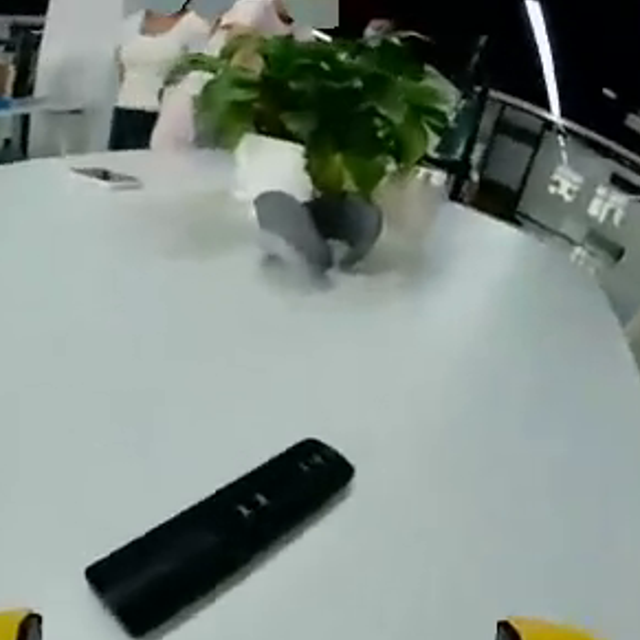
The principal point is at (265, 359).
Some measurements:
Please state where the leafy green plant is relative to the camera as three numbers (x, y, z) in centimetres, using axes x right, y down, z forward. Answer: (10.7, -33.2, 46.5)
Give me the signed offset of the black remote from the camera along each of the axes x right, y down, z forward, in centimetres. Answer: (-4.9, 7.6, 18.1)
